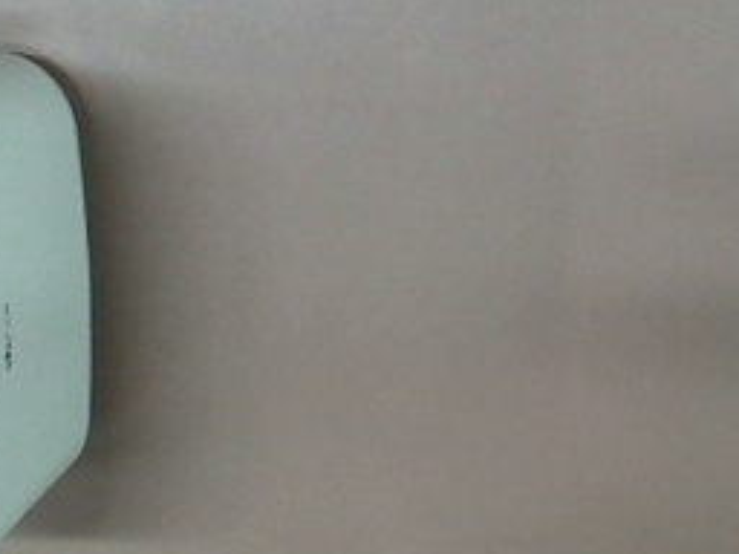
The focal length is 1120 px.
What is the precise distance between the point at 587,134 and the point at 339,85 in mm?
138

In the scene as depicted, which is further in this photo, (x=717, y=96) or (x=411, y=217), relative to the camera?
(x=411, y=217)

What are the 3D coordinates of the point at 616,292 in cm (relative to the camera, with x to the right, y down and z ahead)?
(13.8, 0.9, 61.9)

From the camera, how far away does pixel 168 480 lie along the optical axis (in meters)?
0.682

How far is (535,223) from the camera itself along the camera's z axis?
615 mm

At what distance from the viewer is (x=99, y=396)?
674 millimetres

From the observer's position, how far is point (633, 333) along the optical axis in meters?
0.623

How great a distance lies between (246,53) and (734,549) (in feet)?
1.306

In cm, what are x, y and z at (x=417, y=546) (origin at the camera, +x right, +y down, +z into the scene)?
(2.9, 15.9, 67.1)

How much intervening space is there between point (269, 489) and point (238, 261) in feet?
0.456

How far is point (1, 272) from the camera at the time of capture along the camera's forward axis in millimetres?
528

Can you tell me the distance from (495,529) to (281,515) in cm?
12.7

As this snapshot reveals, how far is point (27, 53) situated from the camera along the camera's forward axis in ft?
2.066

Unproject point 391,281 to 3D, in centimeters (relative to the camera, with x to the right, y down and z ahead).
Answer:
(1.3, 0.2, 63.4)

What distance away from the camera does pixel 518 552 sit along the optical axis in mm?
664

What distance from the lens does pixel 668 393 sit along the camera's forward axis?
0.629 metres

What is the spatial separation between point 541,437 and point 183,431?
0.210 metres

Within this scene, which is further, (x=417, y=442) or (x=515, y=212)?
(x=417, y=442)

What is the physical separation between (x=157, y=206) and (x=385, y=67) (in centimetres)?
15.2

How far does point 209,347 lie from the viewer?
658mm
